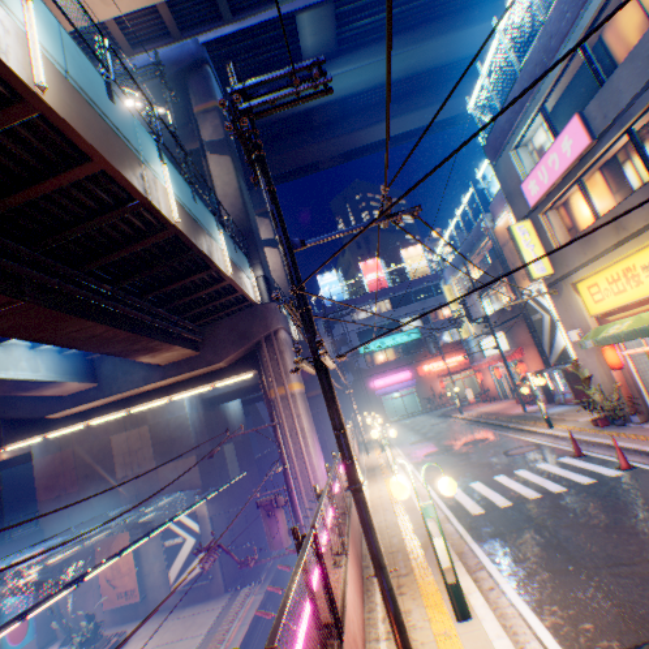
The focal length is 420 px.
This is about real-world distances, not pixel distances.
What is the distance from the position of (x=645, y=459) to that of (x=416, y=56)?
27.5 meters

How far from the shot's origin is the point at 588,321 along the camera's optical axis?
16205mm

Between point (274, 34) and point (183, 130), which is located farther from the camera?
point (183, 130)

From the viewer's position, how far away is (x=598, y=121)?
1228 cm

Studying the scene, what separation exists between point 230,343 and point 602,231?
15.7 meters

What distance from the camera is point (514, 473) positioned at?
564 inches

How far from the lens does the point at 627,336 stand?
13.1m

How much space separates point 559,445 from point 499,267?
49.5 feet

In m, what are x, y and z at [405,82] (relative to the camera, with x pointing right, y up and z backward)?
(6.39, 19.35, -32.71)

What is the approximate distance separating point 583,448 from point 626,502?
5685mm

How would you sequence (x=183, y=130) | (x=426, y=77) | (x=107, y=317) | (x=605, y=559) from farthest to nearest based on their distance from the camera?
(x=426, y=77) → (x=183, y=130) → (x=107, y=317) → (x=605, y=559)

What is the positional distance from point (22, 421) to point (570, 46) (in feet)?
94.8

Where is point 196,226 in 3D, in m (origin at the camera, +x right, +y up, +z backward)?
(-4.22, 3.23, -13.24)

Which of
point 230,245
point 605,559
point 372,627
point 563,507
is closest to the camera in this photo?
point 372,627

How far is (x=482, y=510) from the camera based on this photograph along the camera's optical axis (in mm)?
11714

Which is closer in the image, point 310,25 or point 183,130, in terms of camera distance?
point 310,25

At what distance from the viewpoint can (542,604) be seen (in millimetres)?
6809

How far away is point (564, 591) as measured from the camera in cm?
699

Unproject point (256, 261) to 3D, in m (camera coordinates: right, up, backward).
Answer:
(-3.67, 3.39, -21.68)

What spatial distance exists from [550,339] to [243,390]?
2314 cm

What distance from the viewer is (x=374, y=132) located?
115ft

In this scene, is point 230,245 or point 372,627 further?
point 230,245

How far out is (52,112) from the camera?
6.53 meters
